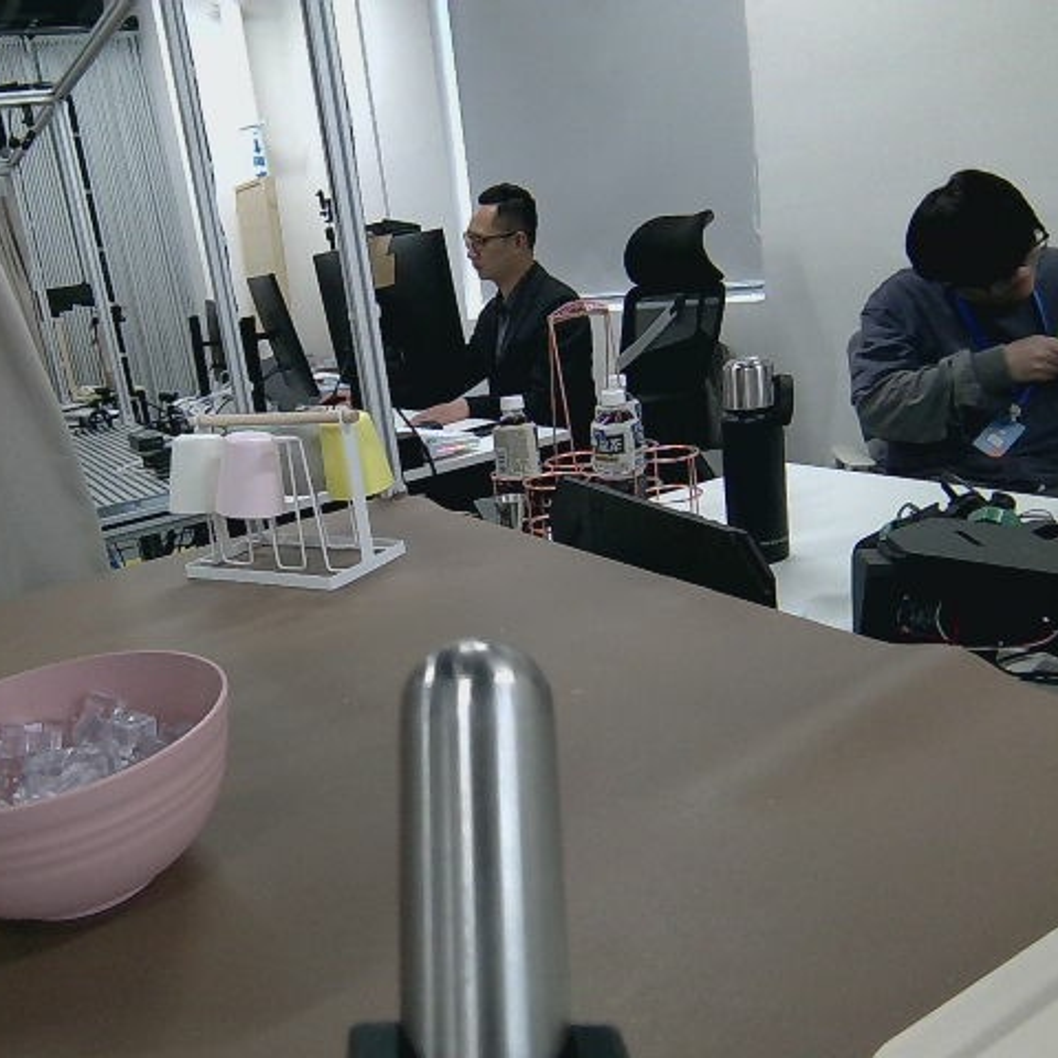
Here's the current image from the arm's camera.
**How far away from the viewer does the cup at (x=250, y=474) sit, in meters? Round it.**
1.09

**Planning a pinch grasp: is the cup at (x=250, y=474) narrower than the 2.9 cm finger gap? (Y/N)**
N

